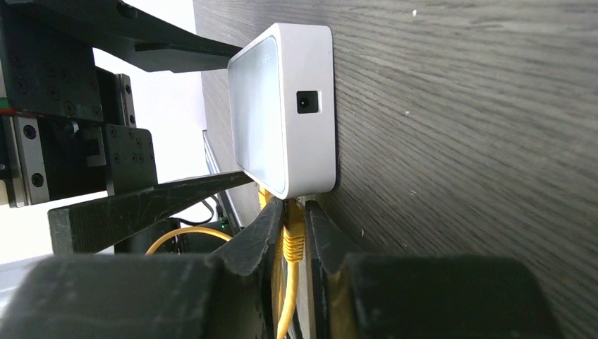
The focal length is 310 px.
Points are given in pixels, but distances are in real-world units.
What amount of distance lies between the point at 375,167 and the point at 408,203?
0.72 inches

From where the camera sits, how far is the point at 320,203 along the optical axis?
0.153m

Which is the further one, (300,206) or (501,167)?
(300,206)

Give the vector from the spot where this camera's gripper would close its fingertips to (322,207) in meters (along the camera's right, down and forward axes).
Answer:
(0.014, 0.001, 0.002)

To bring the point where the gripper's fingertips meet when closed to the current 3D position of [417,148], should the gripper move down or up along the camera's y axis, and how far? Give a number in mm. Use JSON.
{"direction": "up", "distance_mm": 23}

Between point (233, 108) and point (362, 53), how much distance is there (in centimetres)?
10.7

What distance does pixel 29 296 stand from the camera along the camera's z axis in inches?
1.23

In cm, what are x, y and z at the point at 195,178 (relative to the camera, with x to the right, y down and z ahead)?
(-6.0, 0.4, 17.3)

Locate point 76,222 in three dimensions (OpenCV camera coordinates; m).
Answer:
(-0.089, 0.020, 0.120)

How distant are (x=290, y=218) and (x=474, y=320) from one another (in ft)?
0.380

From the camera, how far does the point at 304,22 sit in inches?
5.41

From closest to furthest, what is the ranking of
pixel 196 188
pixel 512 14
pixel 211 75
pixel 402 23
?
pixel 512 14 → pixel 402 23 → pixel 196 188 → pixel 211 75

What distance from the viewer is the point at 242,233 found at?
3.86 inches

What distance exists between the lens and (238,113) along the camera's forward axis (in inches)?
7.10

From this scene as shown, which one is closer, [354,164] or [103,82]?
[354,164]

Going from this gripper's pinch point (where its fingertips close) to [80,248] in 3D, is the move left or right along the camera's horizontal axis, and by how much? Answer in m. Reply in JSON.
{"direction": "left", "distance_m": 0.085}

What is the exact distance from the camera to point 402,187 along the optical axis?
0.311 feet

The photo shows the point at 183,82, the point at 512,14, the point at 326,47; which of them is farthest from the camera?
the point at 183,82

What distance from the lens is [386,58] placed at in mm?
92

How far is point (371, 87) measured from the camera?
0.330 ft

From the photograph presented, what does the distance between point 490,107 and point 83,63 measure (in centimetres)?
17.9

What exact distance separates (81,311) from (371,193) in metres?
0.093

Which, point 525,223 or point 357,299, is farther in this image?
point 525,223

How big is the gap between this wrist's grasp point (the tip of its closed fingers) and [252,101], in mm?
55

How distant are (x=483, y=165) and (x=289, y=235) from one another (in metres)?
0.094

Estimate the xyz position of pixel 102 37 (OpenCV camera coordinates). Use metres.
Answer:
(-0.097, -0.065, 0.147)

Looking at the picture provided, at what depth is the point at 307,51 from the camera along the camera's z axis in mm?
116
